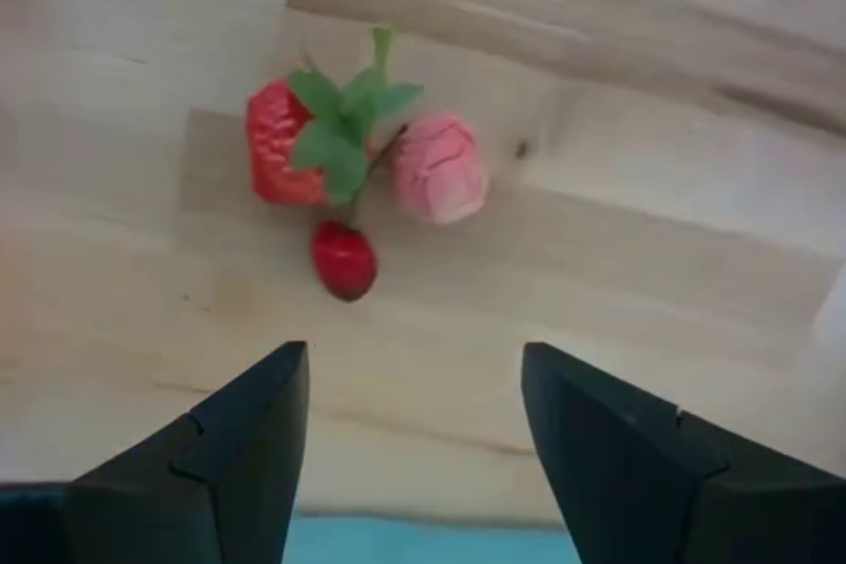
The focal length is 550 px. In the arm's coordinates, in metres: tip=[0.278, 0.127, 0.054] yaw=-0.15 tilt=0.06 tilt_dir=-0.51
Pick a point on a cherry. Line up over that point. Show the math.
Cherry: pixel (344, 261)
Spot straight below the gripper: (401, 258)
Offset right in the picture ≈ -0.017 m
Offset up in the picture ≈ 0.006 m
Picture right, in the arm's axes = (cos(yaw), sin(yaw)) = (cos(-0.15), sin(-0.15)) = (0.989, -0.149)
Picture up, in the arm's axes = (-sin(yaw), cos(yaw)) = (0.149, 0.989)
Move = offset right × picture right + offset up × picture up = -0.017 × (0.989, -0.149) + 0.006 × (0.149, 0.989) = (-0.016, 0.008) m
New position = tip + move = (0.278, 0.127) + (-0.016, 0.008) = (0.262, 0.135) m
Distance to move = √((-0.016)² + 0.008²) = 0.018 m
Lined up to begin with (within 0.02 m)? 0.018 < 0.02, so yes
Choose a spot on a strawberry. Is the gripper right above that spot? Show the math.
Strawberry: pixel (284, 140)
Spot straight below the gripper: (401, 258)
Offset right in the picture ≈ -0.031 m
Offset up in the picture ≈ 0.039 m
Picture right, in the arm's axes = (cos(yaw), sin(yaw)) = (cos(-0.15), sin(-0.15)) = (0.989, -0.149)
Picture up, in the arm's axes = (-sin(yaw), cos(yaw)) = (0.149, 0.989)
Move = offset right × picture right + offset up × picture up = -0.031 × (0.989, -0.149) + 0.039 × (0.149, 0.989) = (-0.025, 0.043) m
New position = tip + move = (0.278, 0.127) + (-0.025, 0.043) = (0.253, 0.170) m
Distance to move = √((-0.025)² + 0.043²) = 0.050 m
Lined up (within 0.02 m)? 0.050 ≥ 0.02, so no
